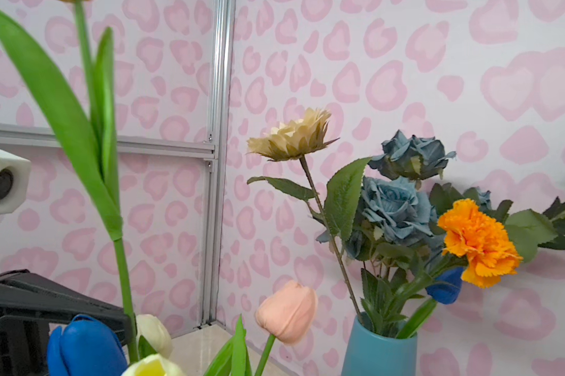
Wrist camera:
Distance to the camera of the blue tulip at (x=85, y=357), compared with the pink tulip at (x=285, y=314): closer.
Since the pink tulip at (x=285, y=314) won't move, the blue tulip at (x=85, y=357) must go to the right in the image to meet it.
